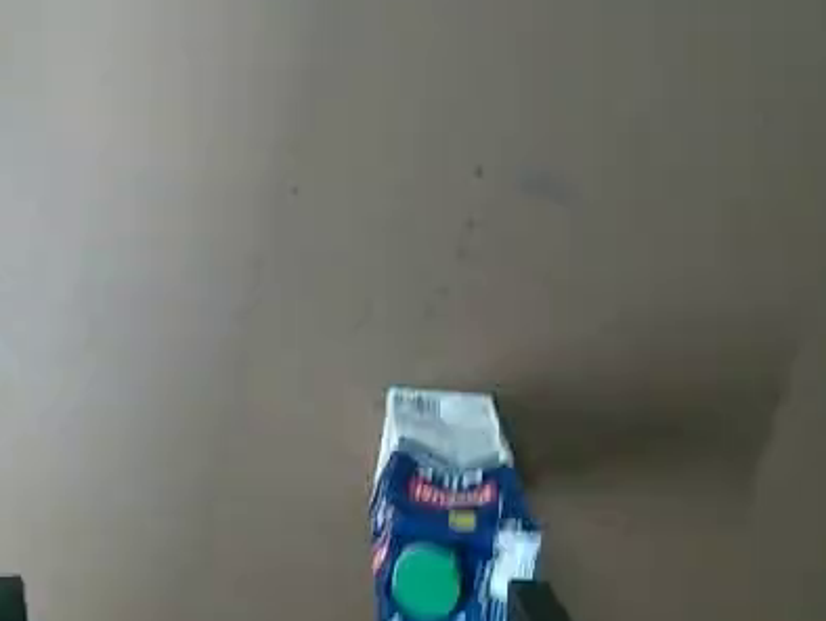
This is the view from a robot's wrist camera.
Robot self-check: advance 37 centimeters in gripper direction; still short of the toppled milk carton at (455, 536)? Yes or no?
No

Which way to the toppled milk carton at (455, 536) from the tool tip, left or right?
From what I can see, right.

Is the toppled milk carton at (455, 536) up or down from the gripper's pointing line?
Go down.

